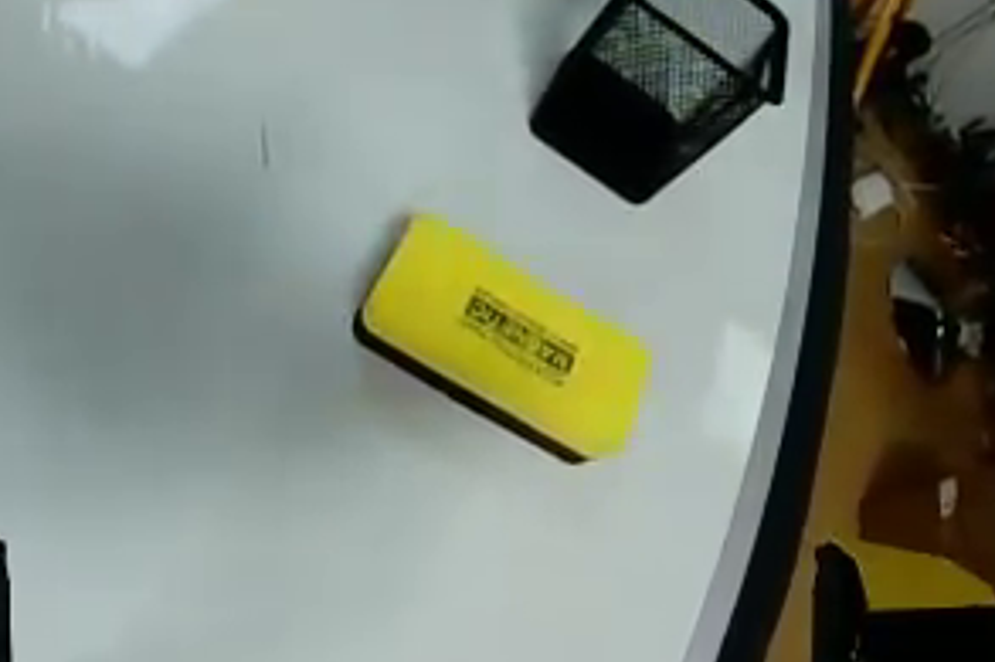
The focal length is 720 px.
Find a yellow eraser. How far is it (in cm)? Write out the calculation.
Location: (456, 314)
Edge pixels: (384, 271), (635, 421)
Size in pixels = √((635 − 384)² + (421 − 271)²) = 292 px
Actual size ≈ 11.5 cm
Distance = focal length × actual size ÷ size in pixels = 720 × 11.5 ÷ 292 = 28.4 cm
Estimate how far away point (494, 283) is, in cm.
27.6
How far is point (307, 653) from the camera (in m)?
0.21
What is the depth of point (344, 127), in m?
0.30
